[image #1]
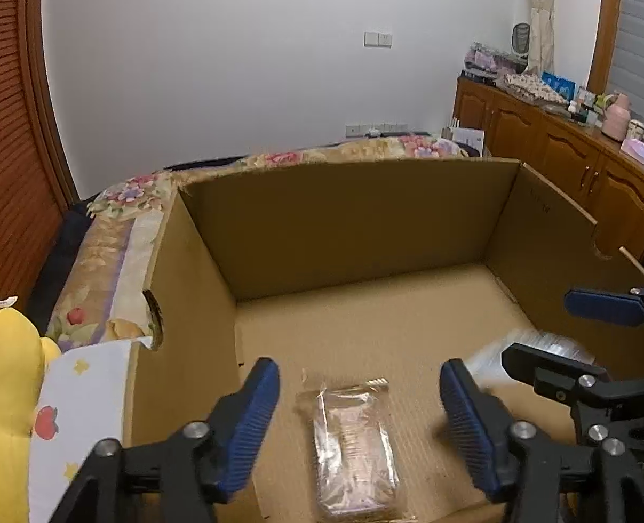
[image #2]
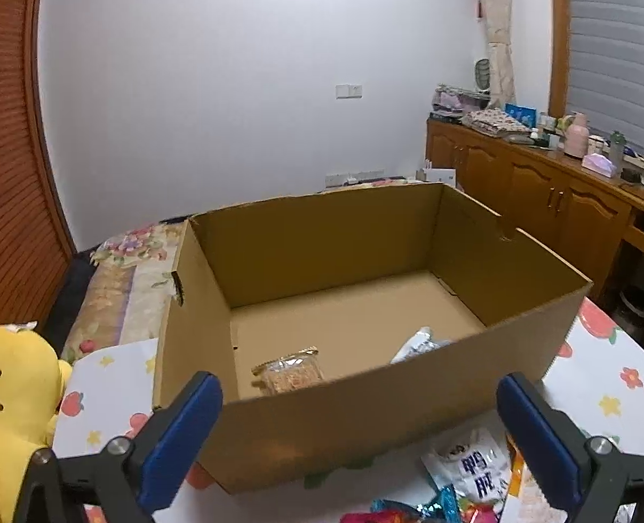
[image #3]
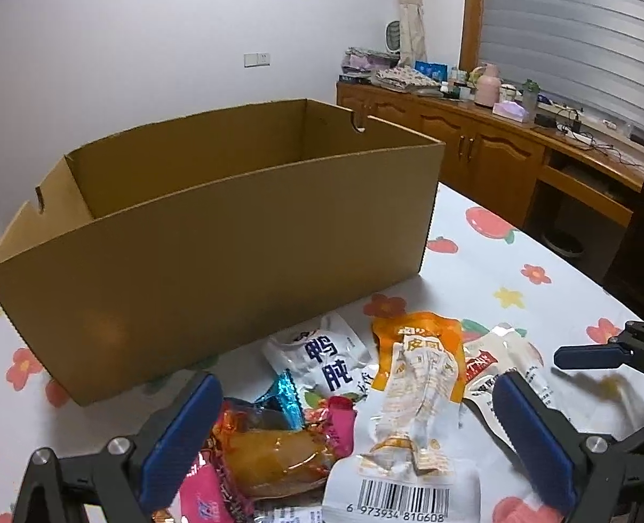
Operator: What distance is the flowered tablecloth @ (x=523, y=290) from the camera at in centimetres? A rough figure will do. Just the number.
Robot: 26
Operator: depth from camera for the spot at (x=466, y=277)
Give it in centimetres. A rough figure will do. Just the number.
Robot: 28
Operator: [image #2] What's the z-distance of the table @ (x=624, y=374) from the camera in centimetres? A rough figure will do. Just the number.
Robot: 23
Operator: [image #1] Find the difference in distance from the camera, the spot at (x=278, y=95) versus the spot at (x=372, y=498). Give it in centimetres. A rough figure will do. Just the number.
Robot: 154
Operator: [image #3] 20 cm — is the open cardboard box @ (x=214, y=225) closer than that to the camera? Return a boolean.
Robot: true
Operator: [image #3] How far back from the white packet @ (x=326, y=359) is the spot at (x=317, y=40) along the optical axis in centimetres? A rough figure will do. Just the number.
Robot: 165
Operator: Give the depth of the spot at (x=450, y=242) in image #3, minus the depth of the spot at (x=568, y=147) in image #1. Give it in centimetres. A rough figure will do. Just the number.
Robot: -78
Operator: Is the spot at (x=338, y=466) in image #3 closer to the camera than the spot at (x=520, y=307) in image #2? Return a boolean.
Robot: true
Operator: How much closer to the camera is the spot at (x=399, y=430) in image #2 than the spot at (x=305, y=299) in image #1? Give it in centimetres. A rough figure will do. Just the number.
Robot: 10
